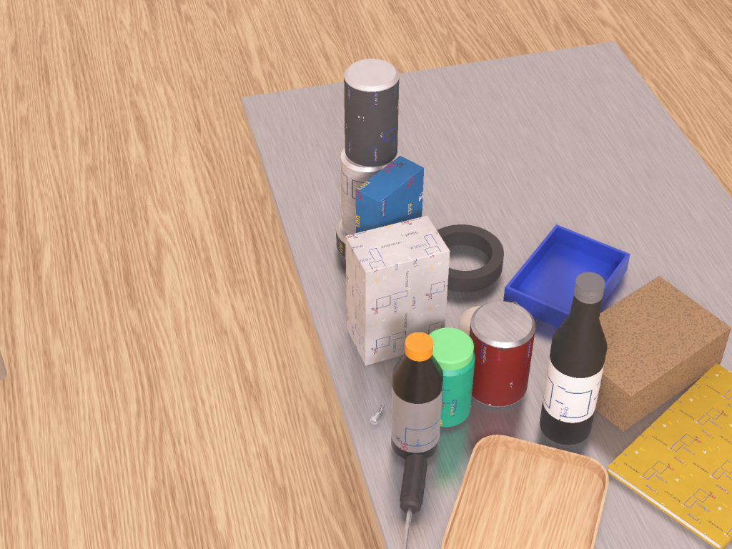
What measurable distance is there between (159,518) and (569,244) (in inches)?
36.93

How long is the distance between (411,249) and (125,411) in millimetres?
1086

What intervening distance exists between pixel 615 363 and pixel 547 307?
5.80 inches

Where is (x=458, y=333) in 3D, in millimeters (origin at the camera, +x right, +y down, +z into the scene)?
(104, 66, 1386)

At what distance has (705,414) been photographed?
1.435 m

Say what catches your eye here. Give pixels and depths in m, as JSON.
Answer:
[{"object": "bottle", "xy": [417, 399], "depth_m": 1.324}, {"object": "screwdriver", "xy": [412, 489], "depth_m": 1.341}]

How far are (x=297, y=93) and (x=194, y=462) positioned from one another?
2.420 feet

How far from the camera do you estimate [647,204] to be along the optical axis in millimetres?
1725

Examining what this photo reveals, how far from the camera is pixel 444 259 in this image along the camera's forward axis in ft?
4.684

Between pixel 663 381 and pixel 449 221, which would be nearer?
pixel 663 381

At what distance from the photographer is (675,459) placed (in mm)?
1388

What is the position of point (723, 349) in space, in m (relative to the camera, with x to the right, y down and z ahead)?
(0.430, 0.091, 1.486)

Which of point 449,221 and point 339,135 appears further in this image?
point 339,135

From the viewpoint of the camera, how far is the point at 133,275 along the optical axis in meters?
2.608

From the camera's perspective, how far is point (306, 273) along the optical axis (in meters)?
1.622

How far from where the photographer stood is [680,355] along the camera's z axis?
1429 millimetres

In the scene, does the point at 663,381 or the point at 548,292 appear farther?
the point at 548,292

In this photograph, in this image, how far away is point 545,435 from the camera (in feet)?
4.675
